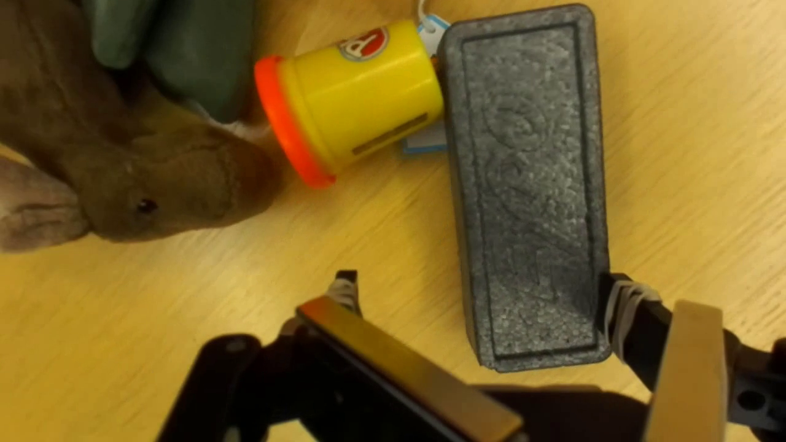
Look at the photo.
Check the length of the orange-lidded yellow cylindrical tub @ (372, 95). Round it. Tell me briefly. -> From one end to the other, the orange-lidded yellow cylindrical tub @ (372, 95) is roughly 2in.
